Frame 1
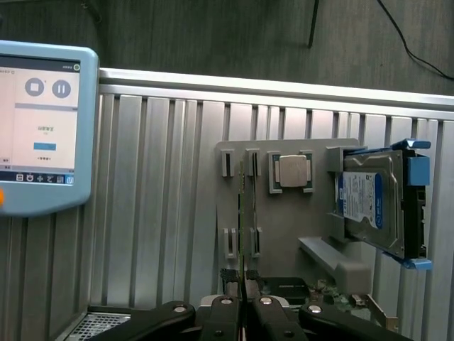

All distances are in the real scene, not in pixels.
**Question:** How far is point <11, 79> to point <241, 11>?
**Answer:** 118.0 centimeters.

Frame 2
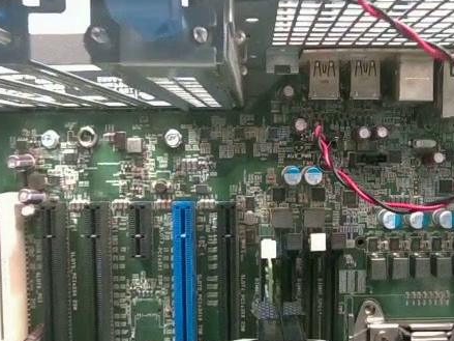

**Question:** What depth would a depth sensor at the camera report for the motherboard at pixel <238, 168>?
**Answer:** 19.2 centimeters.

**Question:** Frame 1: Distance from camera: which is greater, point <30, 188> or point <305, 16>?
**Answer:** Point <305, 16>.

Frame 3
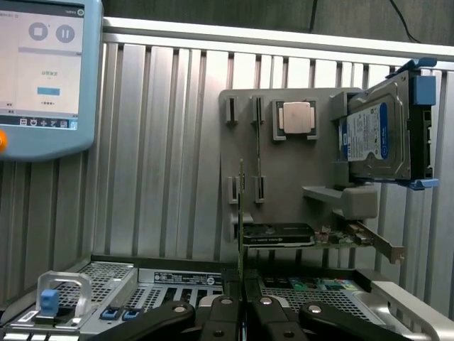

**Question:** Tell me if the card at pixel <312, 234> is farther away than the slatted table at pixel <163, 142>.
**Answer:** No.

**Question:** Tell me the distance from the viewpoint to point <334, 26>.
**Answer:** 129.4 centimeters.

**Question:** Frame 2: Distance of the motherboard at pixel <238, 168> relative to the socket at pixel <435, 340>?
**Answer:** 12.3 centimeters.

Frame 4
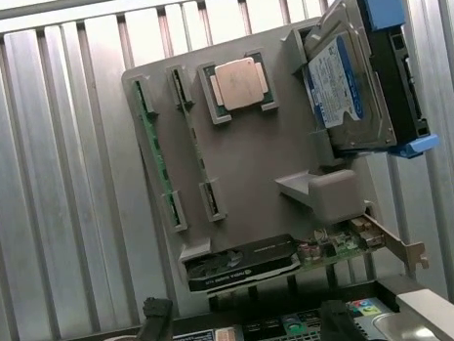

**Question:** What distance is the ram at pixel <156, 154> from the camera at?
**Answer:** 35.0 centimeters.

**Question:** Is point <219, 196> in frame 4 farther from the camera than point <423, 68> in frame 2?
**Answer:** Yes.

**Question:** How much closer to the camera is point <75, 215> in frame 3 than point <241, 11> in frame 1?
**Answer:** 90.0 centimeters.

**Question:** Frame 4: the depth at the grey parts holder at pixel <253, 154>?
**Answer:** 37.3 centimeters.

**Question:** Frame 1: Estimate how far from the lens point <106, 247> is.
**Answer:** 39.8 centimeters.

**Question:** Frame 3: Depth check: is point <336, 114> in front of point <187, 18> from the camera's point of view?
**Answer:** Yes.

